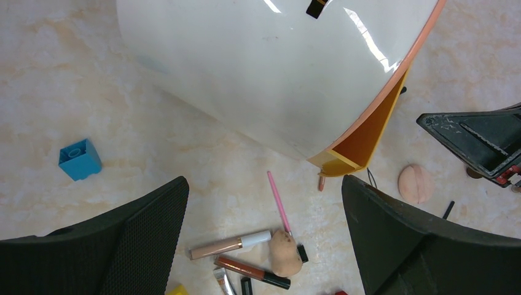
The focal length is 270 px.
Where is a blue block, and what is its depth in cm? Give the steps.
Location: (80, 160)
Edges: (71, 144), (86, 178)
Apparent size = sqrt((86 - 71)^2 + (178 - 144)^2) = 37 px
Physical size ≈ 4.4 cm
Distance from the camera = focal length * physical size / apparent size = 270 * 4.4 / 37 = 32.1 cm
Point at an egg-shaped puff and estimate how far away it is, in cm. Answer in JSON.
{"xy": [284, 253], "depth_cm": 32.8}
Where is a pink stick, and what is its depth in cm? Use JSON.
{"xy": [279, 203], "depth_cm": 36.4}
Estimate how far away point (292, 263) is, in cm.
32.7
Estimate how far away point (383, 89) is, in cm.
15.2
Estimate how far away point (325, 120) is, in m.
0.176
